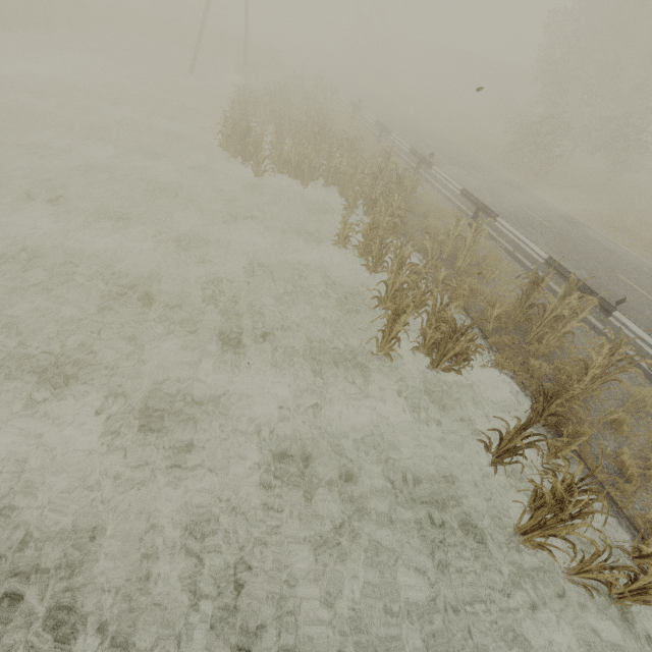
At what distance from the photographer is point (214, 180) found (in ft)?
40.1

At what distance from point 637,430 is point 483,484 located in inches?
149

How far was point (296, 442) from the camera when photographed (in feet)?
18.2

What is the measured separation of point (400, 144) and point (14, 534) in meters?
19.9

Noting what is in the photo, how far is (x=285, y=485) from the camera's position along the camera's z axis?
5.02 metres

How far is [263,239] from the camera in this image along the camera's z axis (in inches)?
395

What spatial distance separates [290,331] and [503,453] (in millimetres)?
4753

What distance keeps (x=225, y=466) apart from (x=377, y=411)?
2.93 m

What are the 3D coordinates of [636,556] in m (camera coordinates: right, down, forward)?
(4.67, 3.47, 4.91)

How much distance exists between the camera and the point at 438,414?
664 centimetres

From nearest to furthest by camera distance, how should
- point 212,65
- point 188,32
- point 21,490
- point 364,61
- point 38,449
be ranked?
point 21,490 < point 38,449 < point 212,65 < point 188,32 < point 364,61

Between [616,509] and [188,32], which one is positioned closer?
[616,509]

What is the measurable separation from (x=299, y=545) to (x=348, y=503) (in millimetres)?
942

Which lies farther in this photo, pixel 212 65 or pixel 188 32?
pixel 188 32

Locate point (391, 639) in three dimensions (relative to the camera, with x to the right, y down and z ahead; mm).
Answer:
(801, 3817, 3973)

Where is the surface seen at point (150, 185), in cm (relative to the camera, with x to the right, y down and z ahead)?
(-588, -469, 1091)

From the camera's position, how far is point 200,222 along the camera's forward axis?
393 inches

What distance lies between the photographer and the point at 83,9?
25484 millimetres

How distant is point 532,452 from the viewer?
6.34m

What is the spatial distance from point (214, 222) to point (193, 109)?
1230 centimetres

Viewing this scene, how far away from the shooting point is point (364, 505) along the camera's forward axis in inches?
198

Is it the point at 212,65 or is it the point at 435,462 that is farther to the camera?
the point at 212,65

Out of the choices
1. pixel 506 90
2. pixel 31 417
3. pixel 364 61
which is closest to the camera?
pixel 31 417
